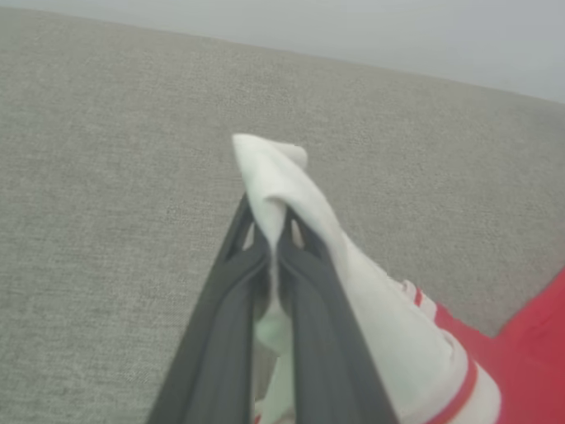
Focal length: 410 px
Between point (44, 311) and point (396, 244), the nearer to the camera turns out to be point (44, 311).
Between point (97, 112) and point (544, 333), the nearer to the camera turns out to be point (544, 333).
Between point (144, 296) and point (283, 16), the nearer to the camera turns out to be point (144, 296).
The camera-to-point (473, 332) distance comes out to 22.4 centimetres.
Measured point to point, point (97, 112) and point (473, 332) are 28.1 centimetres apart.
